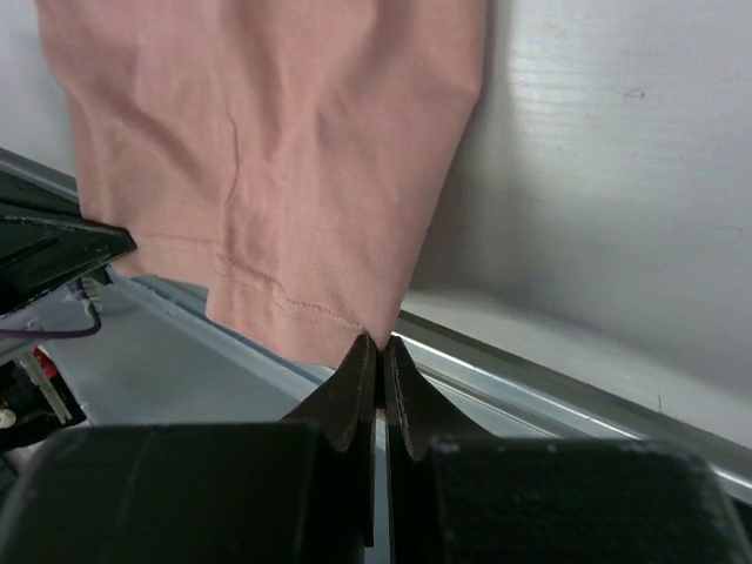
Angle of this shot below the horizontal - 41°
